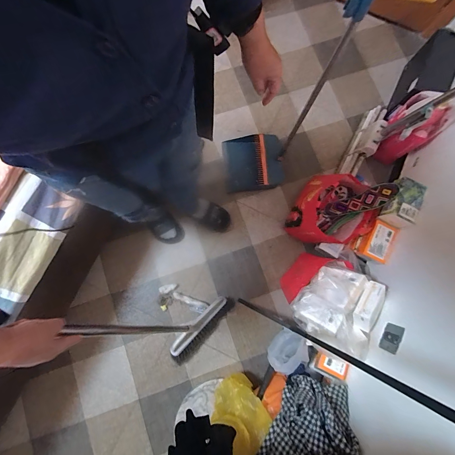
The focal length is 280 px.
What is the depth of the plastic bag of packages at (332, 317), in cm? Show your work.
Opposite edges: (290, 303), (369, 344)
Real span: about 29.7 cm
Span in pixels = sqrt((369 - 290)^2 + (344 - 303)^2) = 89 px
Distance = focal length * real span / span in pixels = 280 * 29.7 / 89 = 93.4 cm
